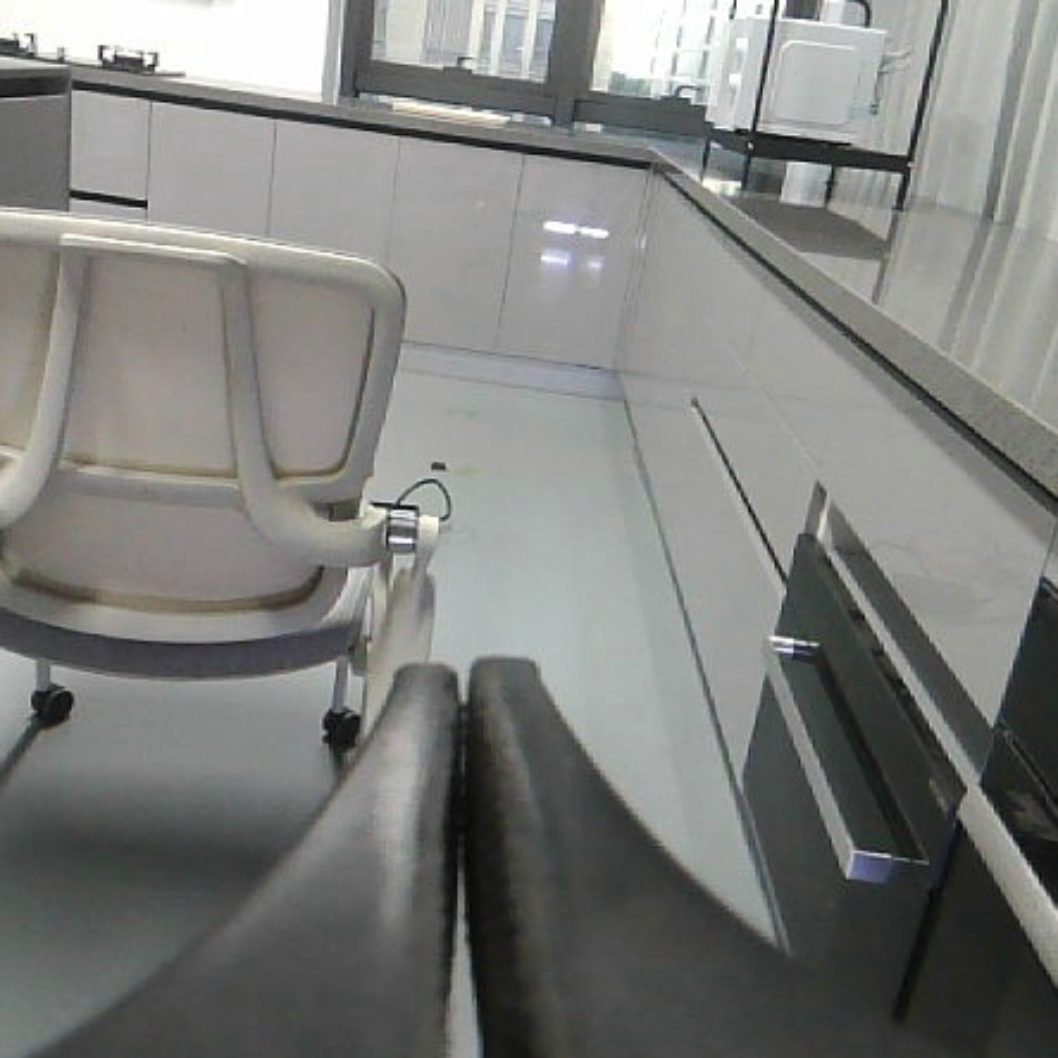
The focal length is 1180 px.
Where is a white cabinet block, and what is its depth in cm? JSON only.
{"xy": [213, 158], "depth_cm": 380.9}
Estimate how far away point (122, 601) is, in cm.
119.5
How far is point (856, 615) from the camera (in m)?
1.240
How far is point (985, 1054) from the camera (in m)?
0.845
